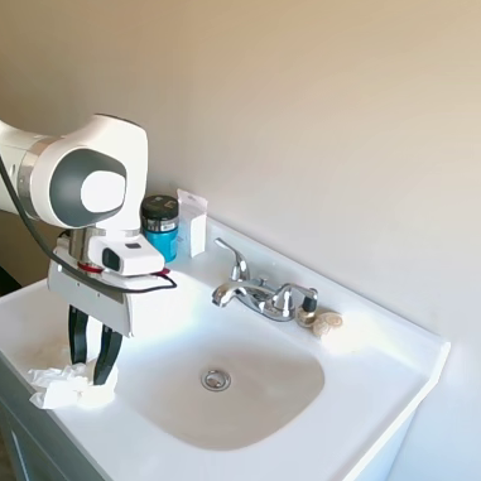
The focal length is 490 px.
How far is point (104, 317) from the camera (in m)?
0.626
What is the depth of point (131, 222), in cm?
60.9
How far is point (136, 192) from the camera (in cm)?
59.9
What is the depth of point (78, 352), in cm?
70.2
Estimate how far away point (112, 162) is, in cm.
53.6
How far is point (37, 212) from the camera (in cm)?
51.9
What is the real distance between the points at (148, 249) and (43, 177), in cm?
16.6
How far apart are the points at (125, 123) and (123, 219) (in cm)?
11.2
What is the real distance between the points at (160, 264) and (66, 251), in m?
0.152
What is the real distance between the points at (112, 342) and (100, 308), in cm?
4.8
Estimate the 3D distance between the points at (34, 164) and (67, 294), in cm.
22.9
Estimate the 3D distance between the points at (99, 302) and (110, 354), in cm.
7.2
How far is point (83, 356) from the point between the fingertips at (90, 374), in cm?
3.2
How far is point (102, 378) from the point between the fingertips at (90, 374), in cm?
4.1
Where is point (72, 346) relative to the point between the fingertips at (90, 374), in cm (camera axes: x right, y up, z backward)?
-2.6, 3.8, -0.5
